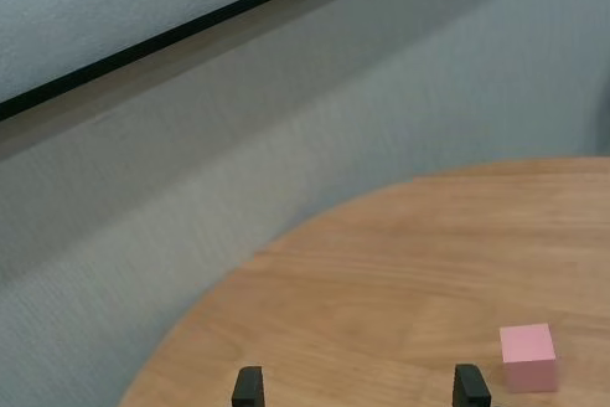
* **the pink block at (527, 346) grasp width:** 1.1 inches
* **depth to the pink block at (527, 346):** 11.8 inches
